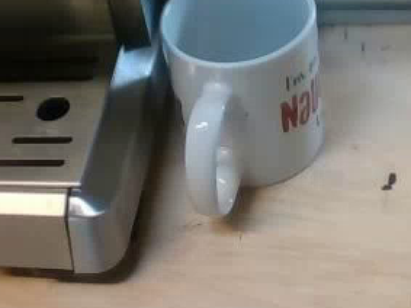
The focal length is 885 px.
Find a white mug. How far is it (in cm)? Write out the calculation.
Pixel: (250, 89)
Edge pixels: (179, 100), (319, 77)
Size in the image = √((319 − 179)² + (100 − 77)²) = 142 px
Physical size ≈ 7.5 cm
Distance = focal length × physical size / size in the image = 885 × 7.5 / 142 = 46.7 cm
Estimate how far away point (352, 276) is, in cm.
44.3
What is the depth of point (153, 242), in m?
0.479
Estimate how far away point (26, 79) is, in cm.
50.8
